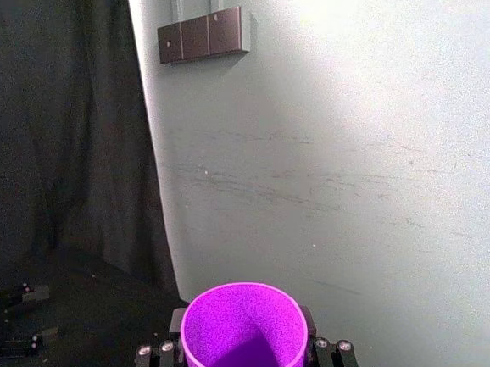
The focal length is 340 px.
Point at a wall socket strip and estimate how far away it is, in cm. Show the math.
Pixel: (206, 35)
Opposite edges: (201, 17), (207, 57)
Span in the image = sqrt((207 - 201)^2 + (57 - 17)^2) = 40 px
True span ≈ 9.2 cm
Depth = focal length * true span / span in the image = 340 * 9.2 / 40 = 78.2 cm
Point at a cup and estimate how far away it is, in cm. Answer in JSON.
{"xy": [244, 332], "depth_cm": 15.7}
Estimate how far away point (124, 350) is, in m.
0.516
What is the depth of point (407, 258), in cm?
64.2
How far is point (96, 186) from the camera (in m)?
0.948
